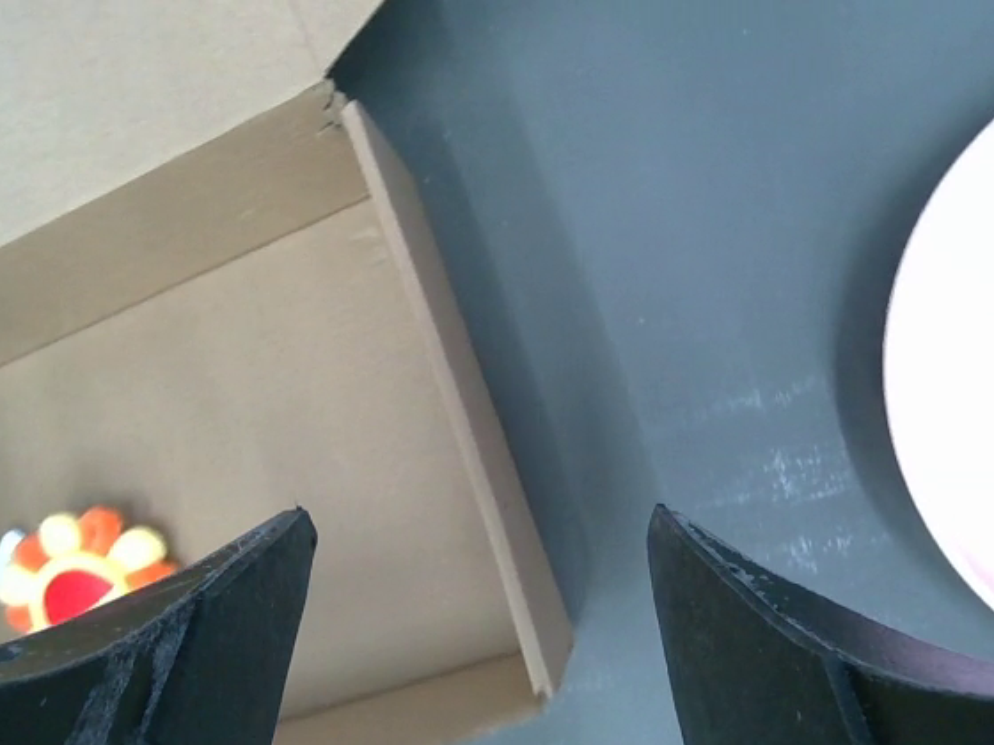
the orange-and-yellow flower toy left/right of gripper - left
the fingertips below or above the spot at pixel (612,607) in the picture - above
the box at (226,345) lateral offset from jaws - 104mm to the left
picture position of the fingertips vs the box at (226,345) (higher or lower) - lower
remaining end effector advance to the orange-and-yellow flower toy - 46mm
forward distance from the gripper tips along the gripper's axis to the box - 124mm
